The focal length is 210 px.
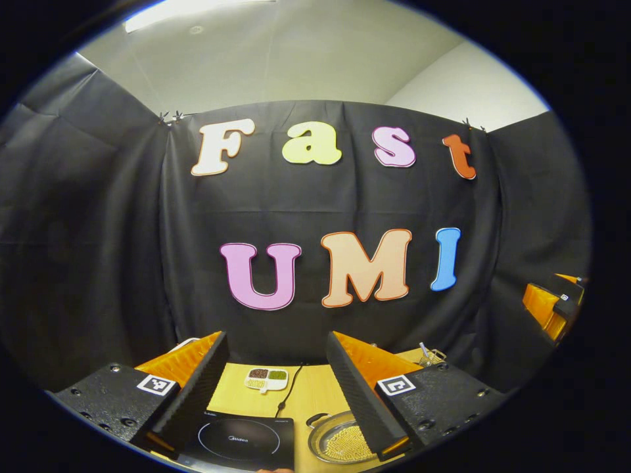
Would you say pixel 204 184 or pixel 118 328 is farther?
pixel 204 184

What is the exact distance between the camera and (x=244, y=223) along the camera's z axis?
2.479 feet

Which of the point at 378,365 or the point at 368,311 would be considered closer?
the point at 378,365

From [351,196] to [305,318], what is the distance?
0.536m

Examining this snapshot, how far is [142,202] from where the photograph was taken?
25.85 inches

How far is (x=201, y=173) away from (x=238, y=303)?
0.656 metres

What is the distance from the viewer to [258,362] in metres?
0.718

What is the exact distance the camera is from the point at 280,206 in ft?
2.497

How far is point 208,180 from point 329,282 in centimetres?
67.7

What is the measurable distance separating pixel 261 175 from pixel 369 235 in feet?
1.603

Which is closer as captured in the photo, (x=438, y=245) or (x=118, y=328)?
(x=118, y=328)

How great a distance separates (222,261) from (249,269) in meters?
0.117

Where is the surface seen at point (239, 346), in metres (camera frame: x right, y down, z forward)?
(-0.293, 0.520, 0.717)

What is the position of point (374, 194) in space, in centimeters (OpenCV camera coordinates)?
(22.4, -17.6, 74.6)

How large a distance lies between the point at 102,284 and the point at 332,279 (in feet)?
2.623

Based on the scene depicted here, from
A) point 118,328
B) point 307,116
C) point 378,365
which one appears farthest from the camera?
point 307,116

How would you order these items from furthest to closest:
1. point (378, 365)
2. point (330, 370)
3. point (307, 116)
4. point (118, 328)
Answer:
point (307, 116) > point (330, 370) > point (118, 328) > point (378, 365)

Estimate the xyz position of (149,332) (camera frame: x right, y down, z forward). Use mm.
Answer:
(-633, 438, 554)

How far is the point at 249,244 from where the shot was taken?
0.743m

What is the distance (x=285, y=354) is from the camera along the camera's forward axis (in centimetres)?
72.6

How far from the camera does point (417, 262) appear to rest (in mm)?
751

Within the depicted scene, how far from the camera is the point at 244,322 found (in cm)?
72.5

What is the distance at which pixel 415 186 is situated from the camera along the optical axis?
766 millimetres
